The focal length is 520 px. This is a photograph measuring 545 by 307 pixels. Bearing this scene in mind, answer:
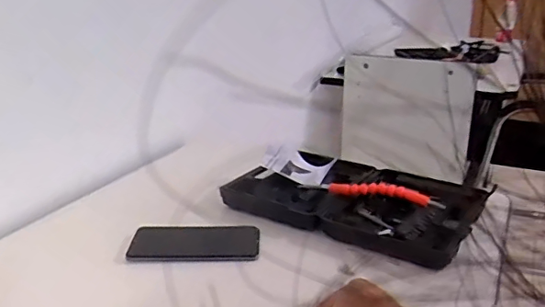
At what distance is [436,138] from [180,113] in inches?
32.28

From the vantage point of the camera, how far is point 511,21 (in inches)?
73.27

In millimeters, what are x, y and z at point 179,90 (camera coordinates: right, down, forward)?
(-256, -173, 1427)

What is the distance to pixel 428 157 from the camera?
176.5cm

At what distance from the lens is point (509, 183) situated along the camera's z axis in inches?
67.65

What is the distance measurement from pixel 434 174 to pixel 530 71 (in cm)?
46.9

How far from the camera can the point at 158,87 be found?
1.417 m

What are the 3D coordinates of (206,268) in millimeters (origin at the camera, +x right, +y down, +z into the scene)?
(-78, 136, 614)

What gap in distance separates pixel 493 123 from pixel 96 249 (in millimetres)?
1392

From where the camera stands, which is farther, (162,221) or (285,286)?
(162,221)

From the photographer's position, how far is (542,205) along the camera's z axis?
1.732 m

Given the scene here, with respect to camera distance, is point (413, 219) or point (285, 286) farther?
point (413, 219)

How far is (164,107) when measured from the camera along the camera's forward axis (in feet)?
4.789

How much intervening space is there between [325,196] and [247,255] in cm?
16.4

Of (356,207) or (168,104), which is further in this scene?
(168,104)

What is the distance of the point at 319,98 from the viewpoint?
1.532m

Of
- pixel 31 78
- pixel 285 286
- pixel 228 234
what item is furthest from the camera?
pixel 31 78

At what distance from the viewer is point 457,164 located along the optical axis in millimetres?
1782

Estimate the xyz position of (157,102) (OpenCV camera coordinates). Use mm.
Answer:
(-321, -142, 1448)

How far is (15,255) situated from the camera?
641 mm

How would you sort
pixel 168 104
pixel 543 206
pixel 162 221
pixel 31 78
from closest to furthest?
pixel 162 221 → pixel 31 78 → pixel 168 104 → pixel 543 206

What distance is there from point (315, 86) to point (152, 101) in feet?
1.530

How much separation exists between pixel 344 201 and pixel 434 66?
0.819m
